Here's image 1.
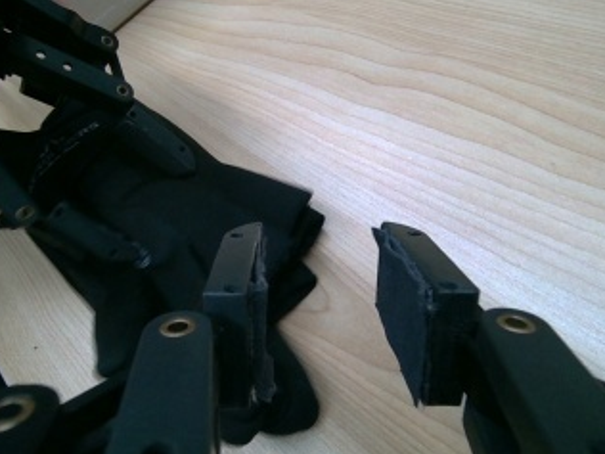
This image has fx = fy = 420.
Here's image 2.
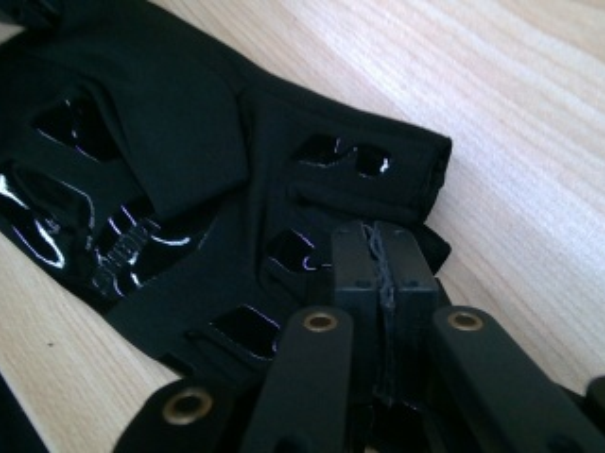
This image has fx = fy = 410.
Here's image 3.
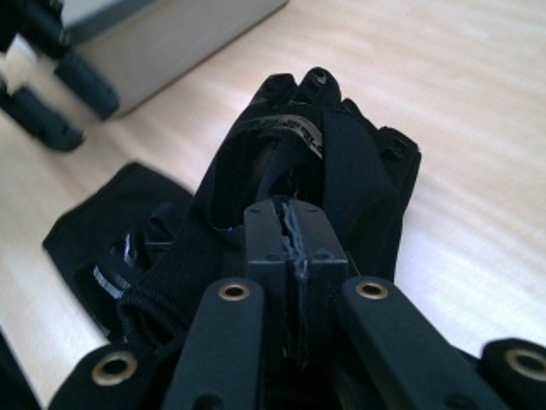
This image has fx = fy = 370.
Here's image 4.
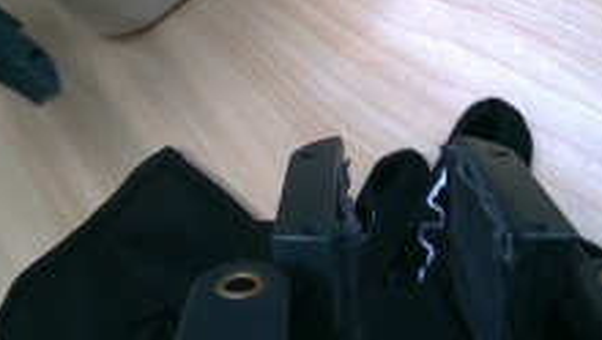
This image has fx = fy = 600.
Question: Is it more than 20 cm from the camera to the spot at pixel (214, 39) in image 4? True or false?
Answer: True.

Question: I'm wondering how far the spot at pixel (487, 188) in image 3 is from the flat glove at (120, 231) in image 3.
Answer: ~23 cm.

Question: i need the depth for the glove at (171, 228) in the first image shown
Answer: ~19 cm.

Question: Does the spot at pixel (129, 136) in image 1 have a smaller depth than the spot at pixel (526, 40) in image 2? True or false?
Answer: False.

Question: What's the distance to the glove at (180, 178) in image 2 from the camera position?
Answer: ~12 cm.

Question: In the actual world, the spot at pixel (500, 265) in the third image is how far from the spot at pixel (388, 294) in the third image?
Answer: ~18 cm.

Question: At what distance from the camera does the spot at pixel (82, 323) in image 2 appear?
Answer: ~14 cm.

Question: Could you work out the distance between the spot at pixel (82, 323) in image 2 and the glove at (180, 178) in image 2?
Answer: ~6 cm.

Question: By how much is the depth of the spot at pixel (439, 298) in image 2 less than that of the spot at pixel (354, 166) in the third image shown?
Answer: 8 cm.

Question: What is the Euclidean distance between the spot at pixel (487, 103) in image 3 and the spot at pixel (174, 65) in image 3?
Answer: ~25 cm.

